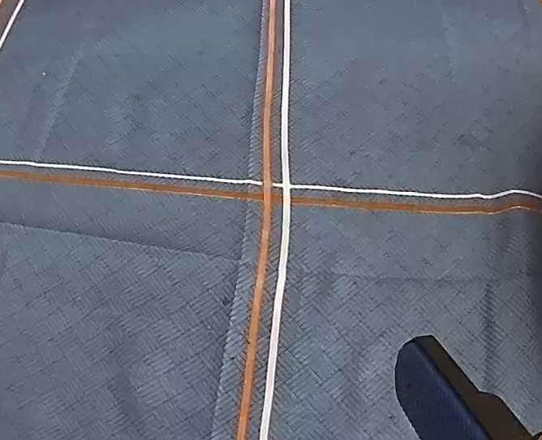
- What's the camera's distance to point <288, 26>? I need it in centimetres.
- 29.5 centimetres
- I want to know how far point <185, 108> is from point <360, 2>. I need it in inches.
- 5.4 inches
